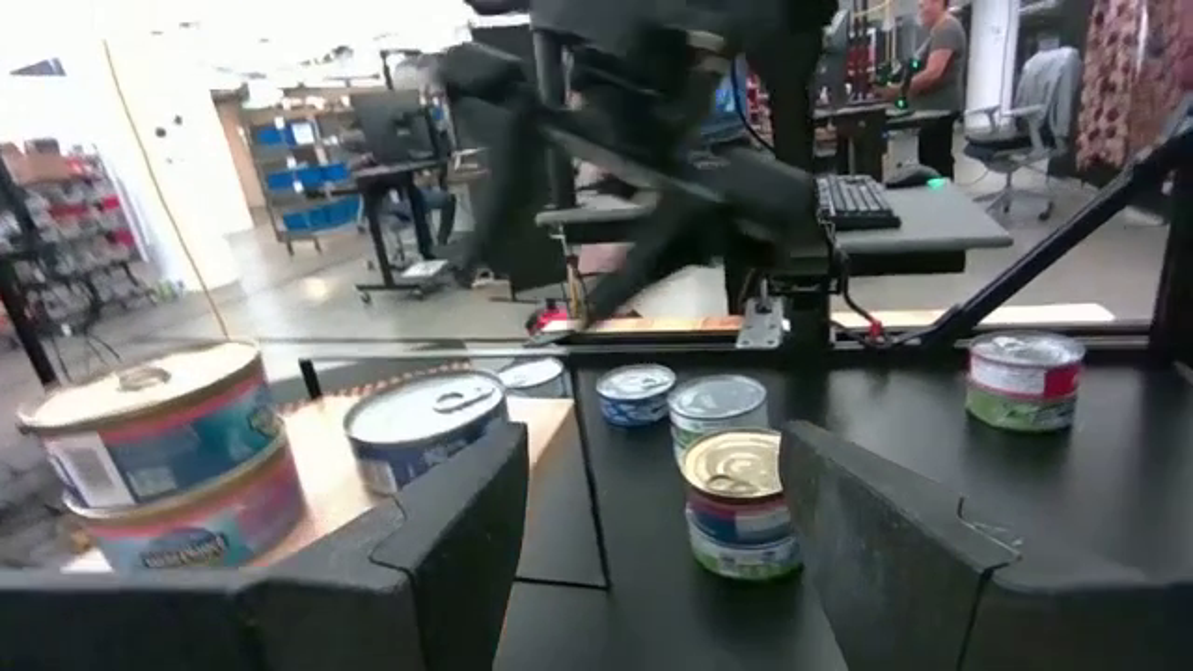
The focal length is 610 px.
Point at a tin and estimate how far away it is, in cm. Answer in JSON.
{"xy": [416, 422], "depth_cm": 30.2}
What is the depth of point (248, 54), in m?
4.61
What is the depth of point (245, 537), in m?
0.26
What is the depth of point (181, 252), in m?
4.92
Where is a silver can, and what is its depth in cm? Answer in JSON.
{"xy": [718, 401], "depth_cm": 52.6}
